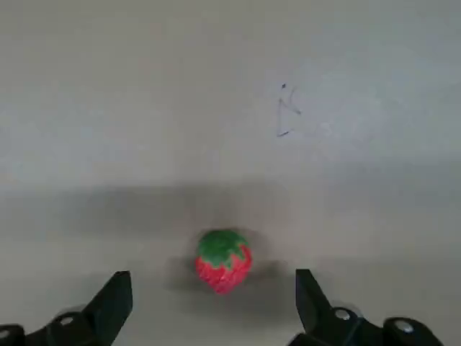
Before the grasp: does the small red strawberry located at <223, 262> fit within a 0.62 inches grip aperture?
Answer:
no
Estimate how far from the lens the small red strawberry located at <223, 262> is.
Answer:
approximately 0.150 metres
